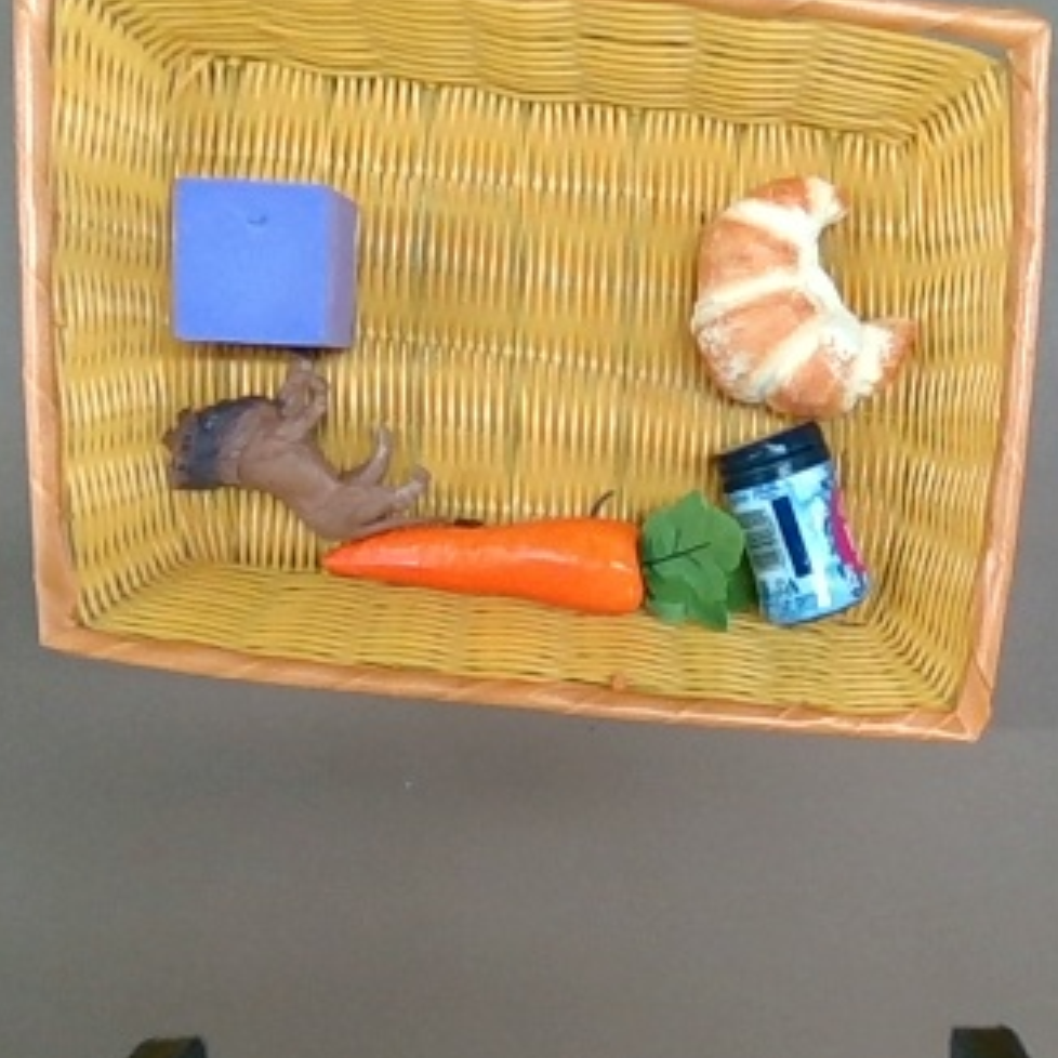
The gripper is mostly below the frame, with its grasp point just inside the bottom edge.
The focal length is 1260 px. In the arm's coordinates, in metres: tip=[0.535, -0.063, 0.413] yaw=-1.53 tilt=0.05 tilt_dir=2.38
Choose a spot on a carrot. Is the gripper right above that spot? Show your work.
Carrot: pixel (572, 563)
Spot straight below the gripper: (666, 599)
Offset right in the picture ≈ -0.039 m
Offset up in the picture ≈ 0.017 m
Picture right, in the arm's axes = (cos(yaw), sin(yaw)) = (cos(-1.53), sin(-1.53)) = (0.041, -0.999)
Picture up, in the arm's axes = (-sin(yaw), cos(yaw)) = (0.999, 0.041)
Move = offset right · picture right + offset up · picture up = -0.039 · (0.041, -0.999) + 0.017 · (0.999, 0.041) = (0.015, 0.040) m
Target = tip + move = (0.535, -0.063) + (0.015, 0.040) = (0.550, -0.023) m
Distance to move = √(0.015² + 0.040²) = 0.043 m
Lined up (within 0.02 m)? 0.043 ≥ 0.02, so no
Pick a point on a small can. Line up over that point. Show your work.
Small can: pixel (780, 488)
Spot straight below the gripper: (666, 599)
Offset right in the picture ≈ 0.048 m
Offset up in the picture ≈ 0.048 m
Picture right, in the arm's axes = (cos(yaw), sin(yaw)) = (cos(-1.53), sin(-1.53)) = (0.041, -0.999)
Picture up, in the arm's axes = (-sin(yaw), cos(yaw)) = (0.999, 0.041)
Move = offset right · picture right + offset up · picture up = 0.048 · (0.041, -0.999) + 0.048 · (0.999, 0.041) = (0.050, -0.046) m
Target = tip + move = (0.535, -0.063) + (0.050, -0.046) = (0.585, -0.109) m
Distance to move = √(0.050² + (-0.046)²) = 0.068 m
Lined up to begin with (within 0.02 m)? 0.068 ≥ 0.02, so no
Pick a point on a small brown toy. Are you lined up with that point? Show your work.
Small brown toy: pixel (248, 442)
Spot straight below the gripper: (666, 599)
Offset right in the picture ≈ -0.176 m
Offset up in the picture ≈ 0.069 m
Picture right, in the arm's axes = (cos(yaw), sin(yaw)) = (cos(-1.53), sin(-1.53)) = (0.041, -0.999)
Picture up, in the arm's axes = (-sin(yaw), cos(yaw)) = (0.999, 0.041)
Move = offset right · picture right + offset up · picture up = -0.176 · (0.041, -0.999) + 0.069 · (0.999, 0.041) = (0.062, 0.179) m
Target = tip + move = (0.535, -0.063) + (0.062, 0.179) = (0.597, 0.116) m
Distance to move = √(0.062² + 0.179²) = 0.189 m
Lined up (within 0.02 m)? 0.189 ≥ 0.02, so no
